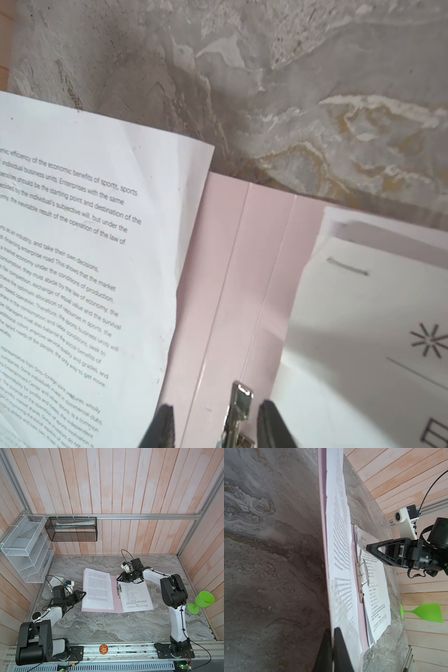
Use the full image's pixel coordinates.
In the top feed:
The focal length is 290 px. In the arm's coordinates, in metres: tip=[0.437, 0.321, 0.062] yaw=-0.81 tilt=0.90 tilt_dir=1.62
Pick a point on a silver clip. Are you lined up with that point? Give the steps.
Silver clip: at (233, 432)
Going straight down, the gripper lands at: (268, 387)
Error right in the image: about -0.018 m
Error up in the image: about -0.023 m
Image right, in the arm's axes = (cos(yaw), sin(yaw)) = (cos(-0.81), sin(-0.81)) = (0.689, -0.724)
Image up, in the arm's axes = (-sin(yaw), cos(yaw)) = (0.724, 0.689)
Move = error right * image right + error up * image up = -0.018 * (0.689, -0.724) + (-0.023) * (0.724, 0.689) = (-0.029, -0.003) m
New position = tip + move = (0.437, 0.321) + (-0.029, -0.003) = (0.408, 0.318) m
Length of the move = sqrt((-0.029)^2 + (-0.003)^2) = 0.029 m
Lined up (within 0.02 m)? 0.029 >= 0.02, so no
